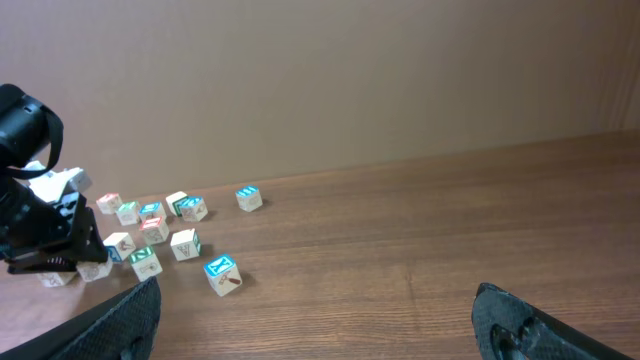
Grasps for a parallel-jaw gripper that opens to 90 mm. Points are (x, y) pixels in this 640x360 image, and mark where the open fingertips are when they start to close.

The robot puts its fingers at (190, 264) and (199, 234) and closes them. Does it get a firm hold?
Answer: Yes

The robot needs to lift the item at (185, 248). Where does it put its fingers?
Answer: [[163, 252], [215, 245]]

